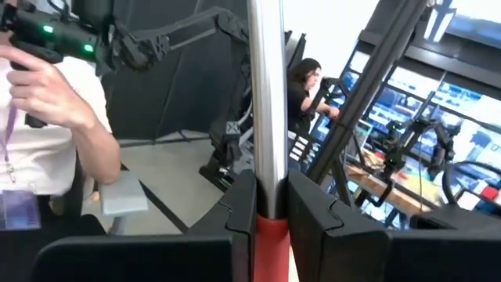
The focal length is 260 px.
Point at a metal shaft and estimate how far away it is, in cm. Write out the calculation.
Position in the image: (268, 77)
Endpoints: (253, 110), (285, 108)
Size in the image = √((285 − 253)² + (110 − 108)²) = 32 px
Physical size ≈ 1.2 cm
Distance from the camera = focal length × physical size ÷ size in the image = 260 × 1.2 ÷ 32 = 9.8 cm
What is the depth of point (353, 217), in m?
0.07
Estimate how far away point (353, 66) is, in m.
3.61
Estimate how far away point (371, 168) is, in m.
1.54
